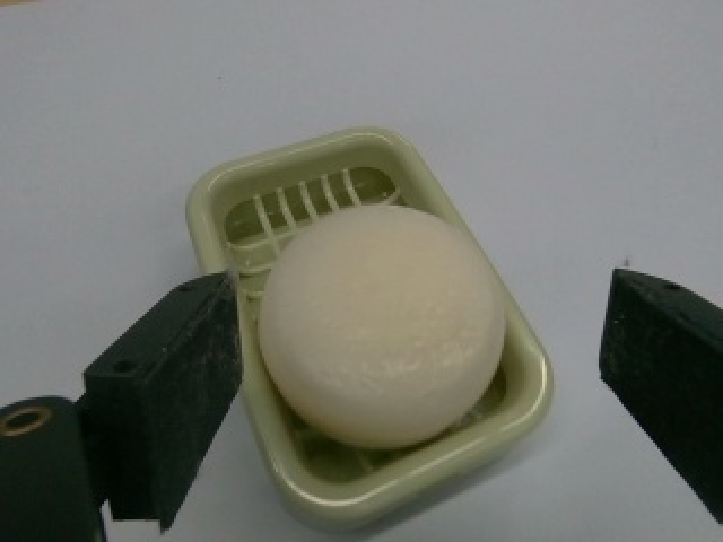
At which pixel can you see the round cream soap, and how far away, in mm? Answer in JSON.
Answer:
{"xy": [382, 324], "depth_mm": 126}

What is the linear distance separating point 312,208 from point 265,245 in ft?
0.07

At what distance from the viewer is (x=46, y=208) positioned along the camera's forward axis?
0.647ft

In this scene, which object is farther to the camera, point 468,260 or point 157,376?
point 468,260

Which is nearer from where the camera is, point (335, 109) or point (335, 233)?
point (335, 233)

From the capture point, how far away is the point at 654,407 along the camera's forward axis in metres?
0.08

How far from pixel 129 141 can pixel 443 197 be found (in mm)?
144

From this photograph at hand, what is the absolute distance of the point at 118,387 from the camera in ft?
0.21

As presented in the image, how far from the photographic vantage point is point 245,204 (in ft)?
0.58

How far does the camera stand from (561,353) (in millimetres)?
176

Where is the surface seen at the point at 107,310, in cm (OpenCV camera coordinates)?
(-9.1, 1.4, 17.6)

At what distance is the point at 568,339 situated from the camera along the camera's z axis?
0.18 m

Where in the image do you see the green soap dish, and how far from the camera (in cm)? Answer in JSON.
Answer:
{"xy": [525, 382], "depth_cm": 13.8}

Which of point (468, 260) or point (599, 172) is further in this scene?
point (599, 172)

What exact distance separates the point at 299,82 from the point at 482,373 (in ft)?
0.59

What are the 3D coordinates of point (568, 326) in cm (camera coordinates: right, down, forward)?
(7.7, 2.1, 18.1)

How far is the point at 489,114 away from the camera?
0.781 ft

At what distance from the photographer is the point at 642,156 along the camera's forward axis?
229 millimetres
